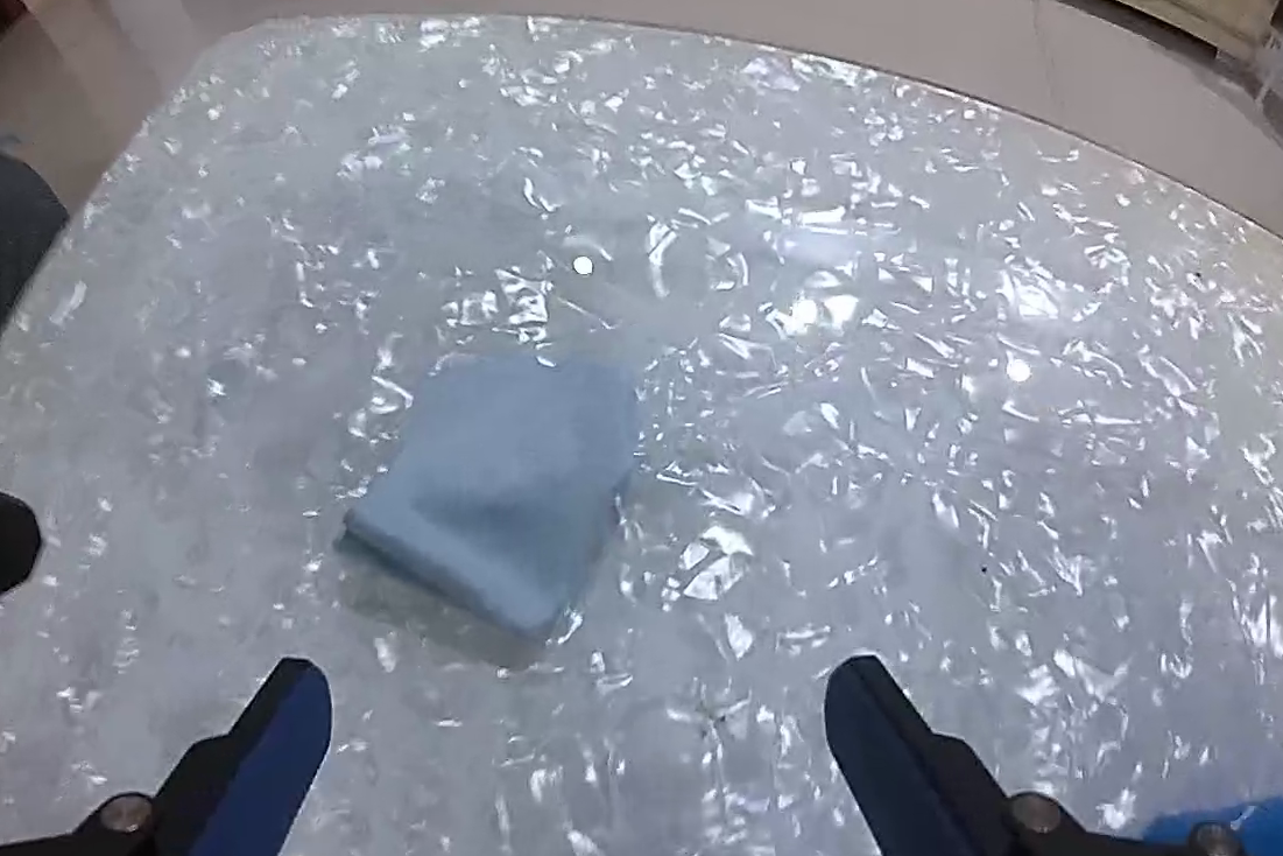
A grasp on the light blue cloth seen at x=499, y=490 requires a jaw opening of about 0.07 meters.
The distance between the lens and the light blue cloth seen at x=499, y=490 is 0.20 meters.
